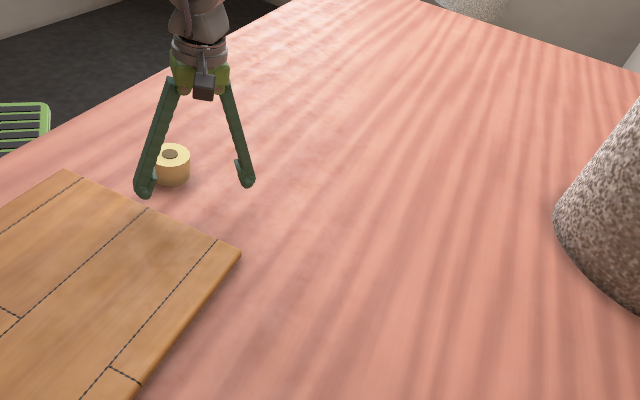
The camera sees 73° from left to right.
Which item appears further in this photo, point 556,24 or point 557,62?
point 556,24

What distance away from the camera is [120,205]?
0.694 meters

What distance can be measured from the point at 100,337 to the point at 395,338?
1.308 feet

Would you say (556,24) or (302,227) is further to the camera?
(556,24)

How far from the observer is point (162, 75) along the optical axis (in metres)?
1.046

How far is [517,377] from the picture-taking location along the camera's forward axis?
0.627 meters

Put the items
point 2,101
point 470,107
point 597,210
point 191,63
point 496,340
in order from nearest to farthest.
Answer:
point 191,63, point 496,340, point 597,210, point 470,107, point 2,101

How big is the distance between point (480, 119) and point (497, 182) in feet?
0.952

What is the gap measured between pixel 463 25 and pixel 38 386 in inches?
74.38

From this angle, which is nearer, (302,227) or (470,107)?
(302,227)

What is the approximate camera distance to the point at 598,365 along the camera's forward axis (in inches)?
26.42

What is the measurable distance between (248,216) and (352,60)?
0.774 meters

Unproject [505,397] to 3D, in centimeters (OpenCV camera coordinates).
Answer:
(25.9, 27.6, 60.0)

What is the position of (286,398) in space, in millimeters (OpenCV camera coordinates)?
(-42, 250, 539)

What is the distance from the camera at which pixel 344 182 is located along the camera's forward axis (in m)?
0.881

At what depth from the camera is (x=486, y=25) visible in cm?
189.1

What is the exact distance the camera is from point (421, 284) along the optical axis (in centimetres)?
72.1

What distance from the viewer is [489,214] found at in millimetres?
899

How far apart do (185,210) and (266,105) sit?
0.403 meters

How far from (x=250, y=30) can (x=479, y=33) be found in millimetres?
999

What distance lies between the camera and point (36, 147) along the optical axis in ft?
2.554

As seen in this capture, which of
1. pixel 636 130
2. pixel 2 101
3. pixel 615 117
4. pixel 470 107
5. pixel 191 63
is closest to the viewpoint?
pixel 191 63

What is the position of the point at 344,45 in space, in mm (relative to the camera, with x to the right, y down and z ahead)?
(80, -507, 1408)
